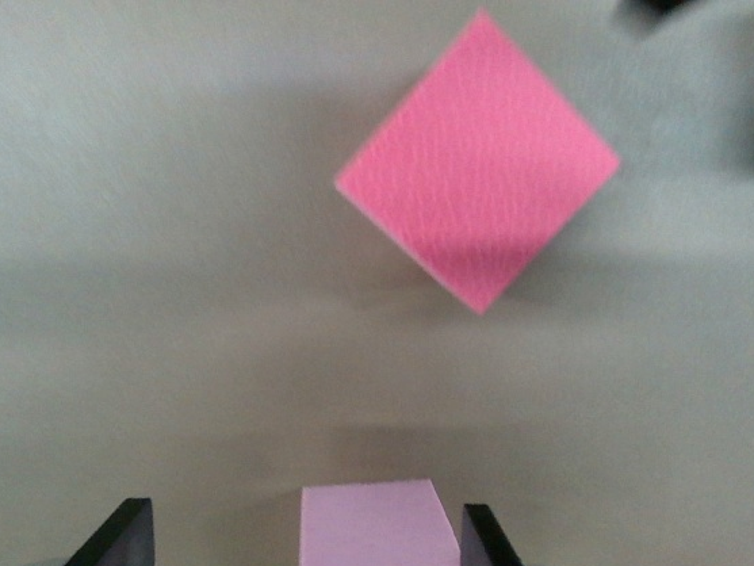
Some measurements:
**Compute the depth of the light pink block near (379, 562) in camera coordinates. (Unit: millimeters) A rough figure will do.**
About 181 mm.

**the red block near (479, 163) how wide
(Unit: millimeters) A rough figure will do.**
60 mm, roughly.

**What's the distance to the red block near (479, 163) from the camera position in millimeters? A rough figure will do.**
148 mm.

